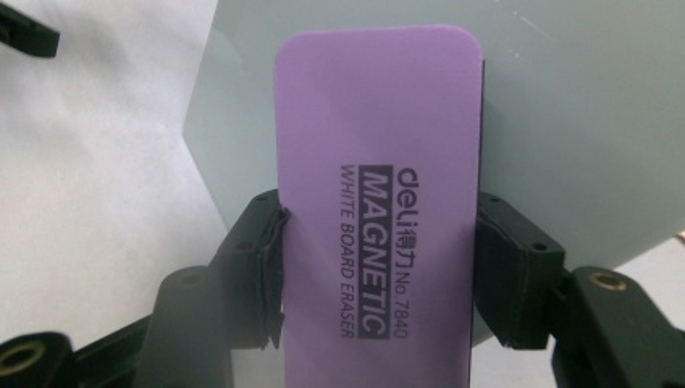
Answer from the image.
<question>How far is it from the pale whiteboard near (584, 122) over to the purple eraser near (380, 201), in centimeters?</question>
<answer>Best guess: 6.2 centimeters.</answer>
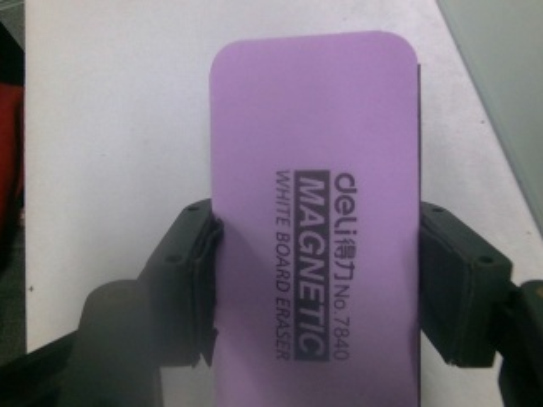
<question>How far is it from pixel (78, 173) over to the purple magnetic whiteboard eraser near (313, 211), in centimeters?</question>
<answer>Best guess: 11.3 centimeters.</answer>
